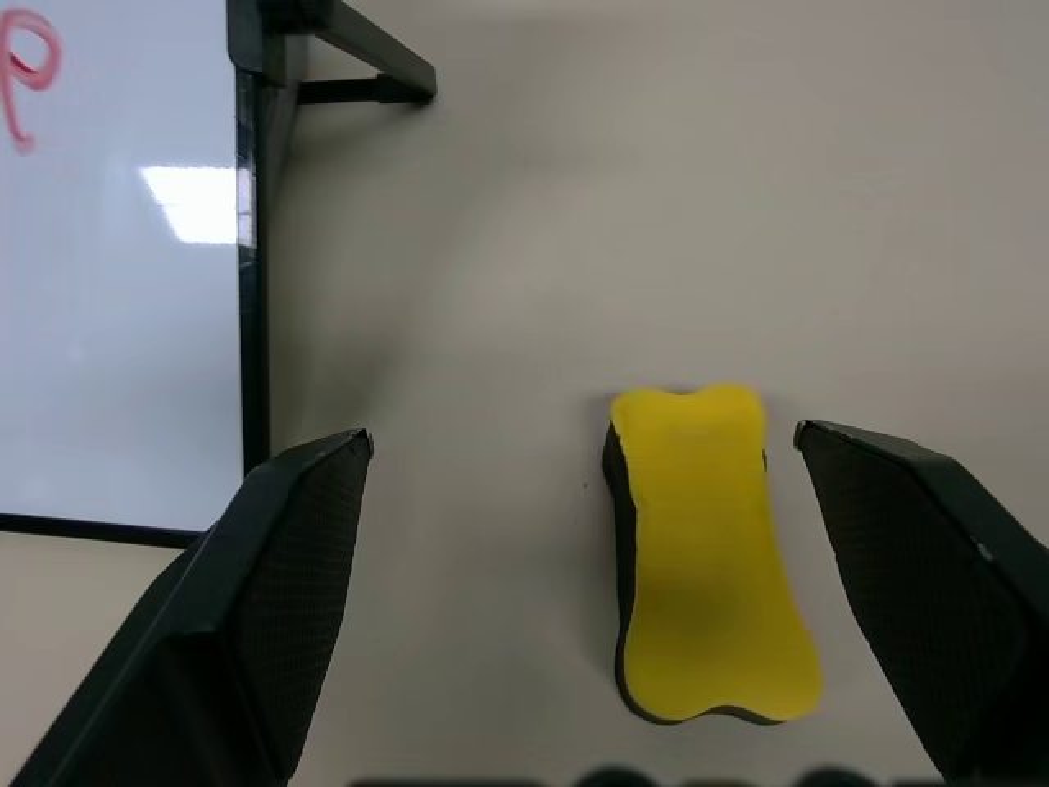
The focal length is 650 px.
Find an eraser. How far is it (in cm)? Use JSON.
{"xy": [705, 550], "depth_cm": 14.3}
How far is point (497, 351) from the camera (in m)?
0.175
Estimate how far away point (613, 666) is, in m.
0.153
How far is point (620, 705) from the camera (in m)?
0.156
